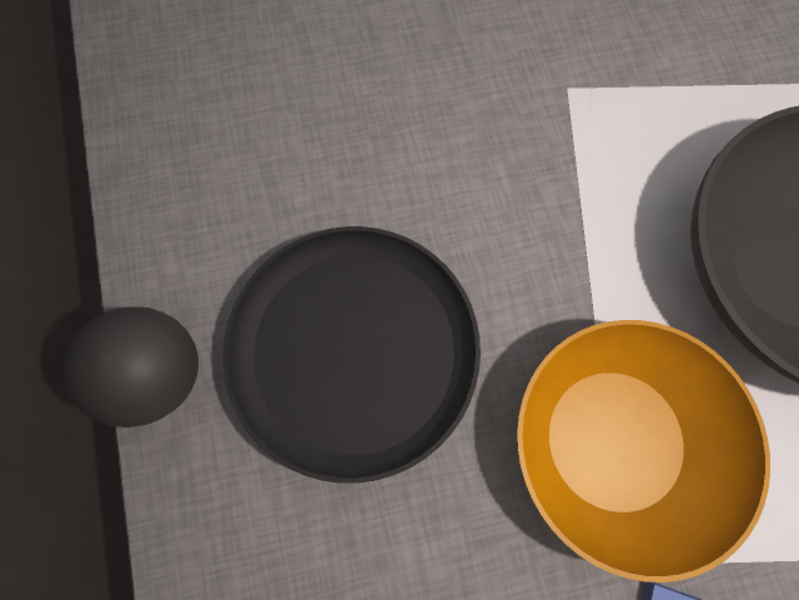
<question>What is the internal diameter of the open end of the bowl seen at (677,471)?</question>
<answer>0.129m.</answer>
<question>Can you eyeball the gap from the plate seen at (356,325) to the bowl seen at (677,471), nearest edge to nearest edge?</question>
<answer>0.028m.</answer>
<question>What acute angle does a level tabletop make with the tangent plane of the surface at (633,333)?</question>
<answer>63°.</answer>
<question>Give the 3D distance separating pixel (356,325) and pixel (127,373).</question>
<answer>0.128m.</answer>
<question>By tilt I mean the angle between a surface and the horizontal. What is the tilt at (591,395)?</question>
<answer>0°.</answer>
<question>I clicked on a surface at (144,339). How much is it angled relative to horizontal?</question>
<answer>38°.</answer>
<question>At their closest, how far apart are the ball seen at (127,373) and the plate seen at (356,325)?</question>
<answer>0.014m.</answer>
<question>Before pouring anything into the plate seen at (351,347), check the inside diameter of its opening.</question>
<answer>0.147m.</answer>
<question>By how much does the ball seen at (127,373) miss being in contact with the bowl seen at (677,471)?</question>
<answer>0.182m.</answer>
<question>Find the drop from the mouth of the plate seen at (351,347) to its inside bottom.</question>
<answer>0.016m.</answer>
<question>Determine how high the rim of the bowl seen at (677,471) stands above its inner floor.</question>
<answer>0.033m.</answer>
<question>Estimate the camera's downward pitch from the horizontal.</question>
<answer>77°.</answer>
